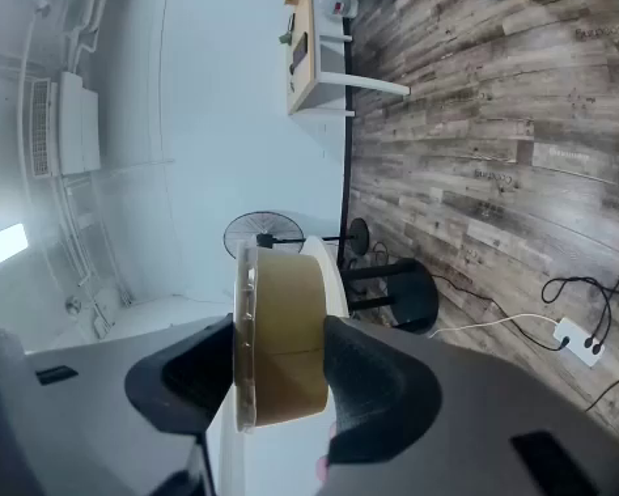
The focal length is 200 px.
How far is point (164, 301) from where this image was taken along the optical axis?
2.252 meters

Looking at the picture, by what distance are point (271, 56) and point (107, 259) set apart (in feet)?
10.537

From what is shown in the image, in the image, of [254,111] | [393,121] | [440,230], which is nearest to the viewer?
[440,230]

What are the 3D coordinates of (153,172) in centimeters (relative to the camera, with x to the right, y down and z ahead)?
(-173.6, -81.5, 169.3)

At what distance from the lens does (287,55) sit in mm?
1466

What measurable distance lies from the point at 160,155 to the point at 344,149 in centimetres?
212.2

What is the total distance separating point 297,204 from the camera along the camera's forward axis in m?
2.248

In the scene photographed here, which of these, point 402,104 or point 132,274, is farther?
point 132,274

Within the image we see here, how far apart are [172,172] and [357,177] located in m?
2.086

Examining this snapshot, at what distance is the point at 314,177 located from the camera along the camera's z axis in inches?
85.26

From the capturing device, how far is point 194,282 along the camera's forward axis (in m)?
2.356

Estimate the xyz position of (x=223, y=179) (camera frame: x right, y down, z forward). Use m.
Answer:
(-0.939, -0.736, 1.937)

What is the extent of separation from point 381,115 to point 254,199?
1.546m

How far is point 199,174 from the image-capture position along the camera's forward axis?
6.063 feet

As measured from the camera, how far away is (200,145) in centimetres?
172.6

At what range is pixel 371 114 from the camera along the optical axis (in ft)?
5.337

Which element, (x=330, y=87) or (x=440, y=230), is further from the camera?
(x=330, y=87)
